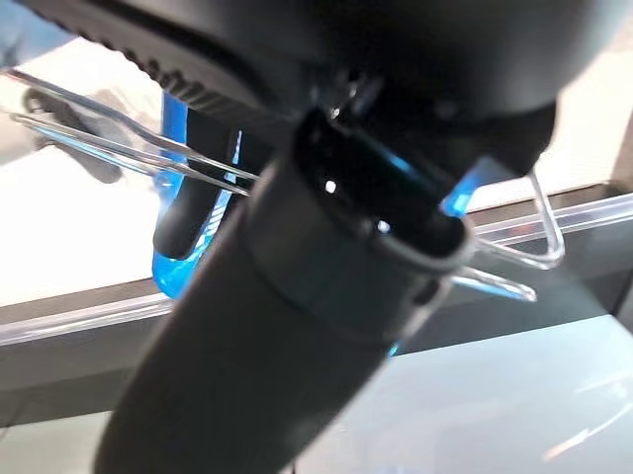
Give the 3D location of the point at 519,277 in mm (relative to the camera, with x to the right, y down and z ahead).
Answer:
(399, 50, 591)

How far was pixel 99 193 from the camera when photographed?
0.55m

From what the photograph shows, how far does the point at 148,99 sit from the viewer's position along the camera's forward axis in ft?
1.55

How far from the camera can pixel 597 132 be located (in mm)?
565

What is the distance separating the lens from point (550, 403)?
2.009 ft

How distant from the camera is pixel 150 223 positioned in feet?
1.96

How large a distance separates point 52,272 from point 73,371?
226mm

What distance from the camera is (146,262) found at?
0.65 m

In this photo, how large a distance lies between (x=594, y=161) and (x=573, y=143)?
75 millimetres

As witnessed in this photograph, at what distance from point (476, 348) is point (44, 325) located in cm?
96.2

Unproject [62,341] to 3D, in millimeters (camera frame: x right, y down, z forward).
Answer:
(-518, 180, 603)

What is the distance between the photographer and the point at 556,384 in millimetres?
634

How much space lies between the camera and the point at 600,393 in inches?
23.88

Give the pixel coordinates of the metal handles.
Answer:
(99, 149)

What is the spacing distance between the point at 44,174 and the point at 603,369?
1.18m
